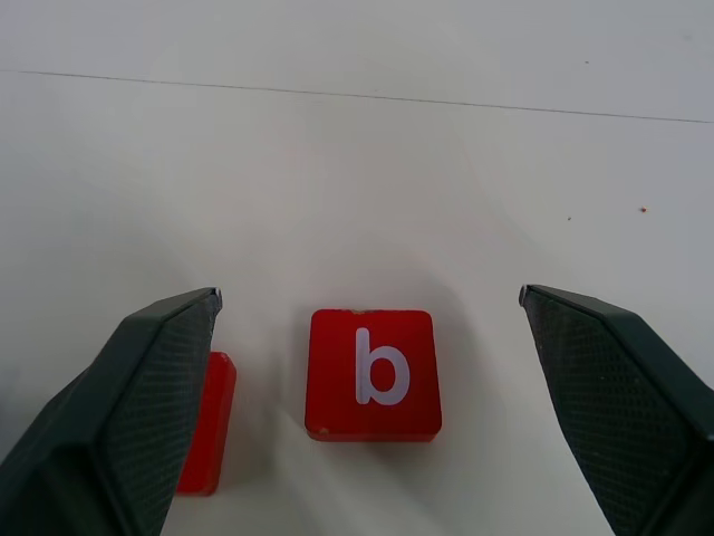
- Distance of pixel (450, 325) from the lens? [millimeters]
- 126 millimeters
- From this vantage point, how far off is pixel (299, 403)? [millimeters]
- 115 millimeters
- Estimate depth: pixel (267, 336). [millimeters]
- 124 millimeters
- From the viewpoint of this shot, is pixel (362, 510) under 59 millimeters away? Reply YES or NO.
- NO
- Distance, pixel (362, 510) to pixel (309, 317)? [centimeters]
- 5 centimeters
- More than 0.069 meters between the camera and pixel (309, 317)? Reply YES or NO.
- YES
